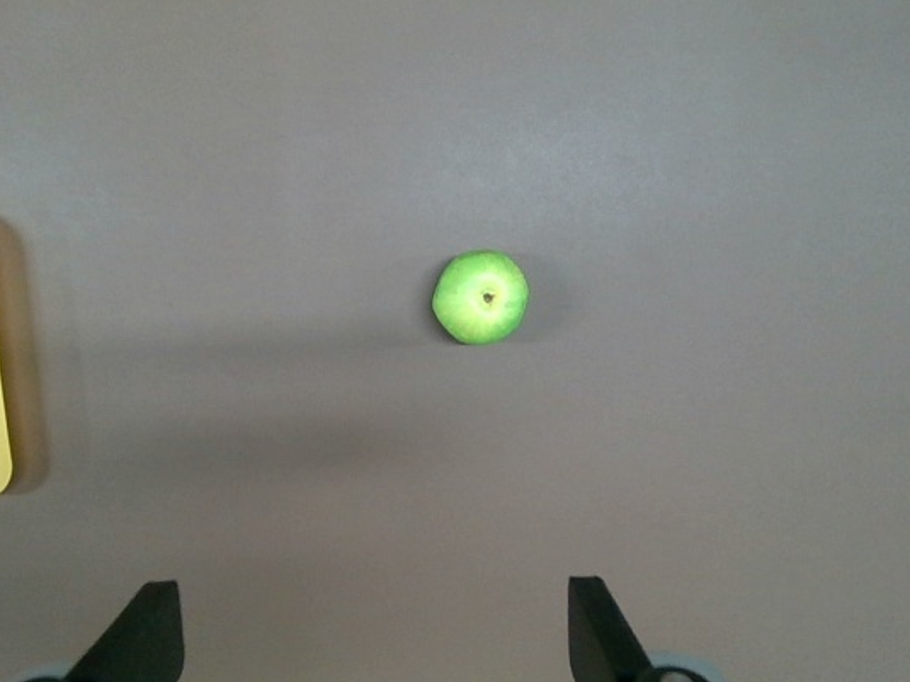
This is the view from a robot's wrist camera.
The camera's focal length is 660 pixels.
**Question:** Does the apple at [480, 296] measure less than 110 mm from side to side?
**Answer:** Yes

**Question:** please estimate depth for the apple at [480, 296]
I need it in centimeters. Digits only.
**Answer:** 53.0

